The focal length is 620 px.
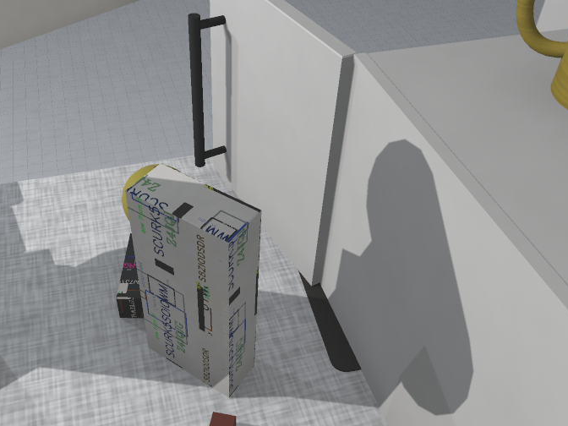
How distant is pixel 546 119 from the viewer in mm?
384

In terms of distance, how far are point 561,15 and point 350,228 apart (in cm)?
37.4

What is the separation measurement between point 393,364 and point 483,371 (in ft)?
0.401

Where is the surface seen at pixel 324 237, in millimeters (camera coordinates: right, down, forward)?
(36, 22, 552)

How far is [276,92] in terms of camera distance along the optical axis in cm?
52.6

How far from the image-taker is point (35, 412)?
0.478m

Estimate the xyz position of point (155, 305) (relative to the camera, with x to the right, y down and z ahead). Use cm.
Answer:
(-10.0, 7.2, 47.8)

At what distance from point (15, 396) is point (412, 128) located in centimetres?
37.0

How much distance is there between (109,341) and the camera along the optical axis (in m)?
0.532

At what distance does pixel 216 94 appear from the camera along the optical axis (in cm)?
63.9

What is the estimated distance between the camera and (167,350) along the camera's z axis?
51.2 cm

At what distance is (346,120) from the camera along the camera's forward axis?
0.464m

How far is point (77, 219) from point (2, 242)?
0.076 metres

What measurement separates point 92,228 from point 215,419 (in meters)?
0.263

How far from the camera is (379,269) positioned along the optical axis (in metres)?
0.455

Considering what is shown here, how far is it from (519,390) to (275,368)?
24.6 cm

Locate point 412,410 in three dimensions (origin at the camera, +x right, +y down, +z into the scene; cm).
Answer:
(9.1, 13.9, 44.2)

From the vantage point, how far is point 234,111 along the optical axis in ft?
2.015
